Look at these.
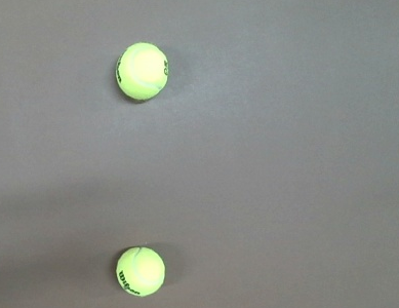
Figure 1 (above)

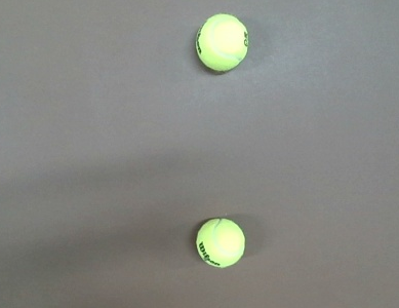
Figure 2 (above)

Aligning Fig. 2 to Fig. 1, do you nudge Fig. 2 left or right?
left

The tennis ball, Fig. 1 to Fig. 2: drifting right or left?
right

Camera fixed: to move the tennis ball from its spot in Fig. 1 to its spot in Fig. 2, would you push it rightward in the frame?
yes

